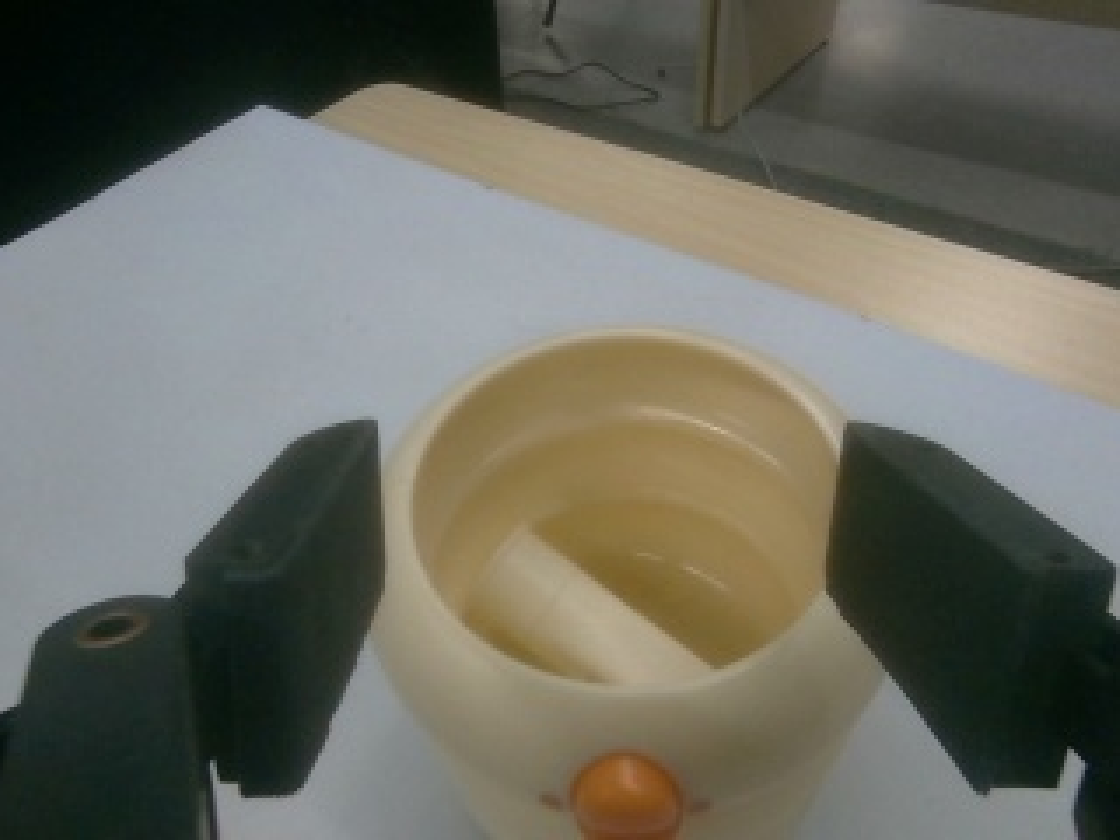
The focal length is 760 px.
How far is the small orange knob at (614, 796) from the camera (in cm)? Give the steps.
True size ≈ 1.6 cm
Endpoints: (572, 796), (680, 796)
Size in pixels = 680 − 572 = 108 px
Depth = focal length × true size / size in pixels = 760 × 1.6 / 108 = 11.3 cm
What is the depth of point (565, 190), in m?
0.425
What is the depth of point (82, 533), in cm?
27.1
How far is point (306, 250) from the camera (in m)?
0.376
